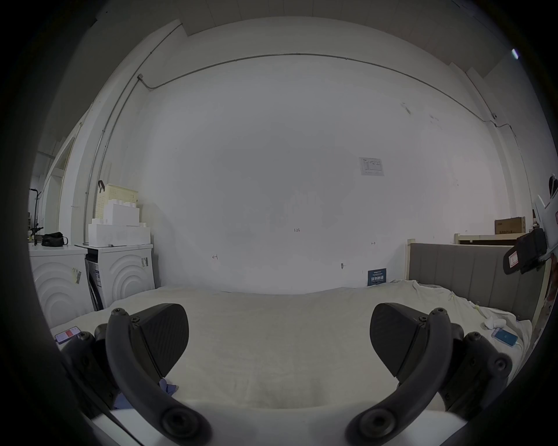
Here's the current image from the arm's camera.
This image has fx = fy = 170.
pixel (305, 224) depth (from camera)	1.21 metres
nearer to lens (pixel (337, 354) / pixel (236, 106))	pixel (337, 354)
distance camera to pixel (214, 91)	1.35 metres
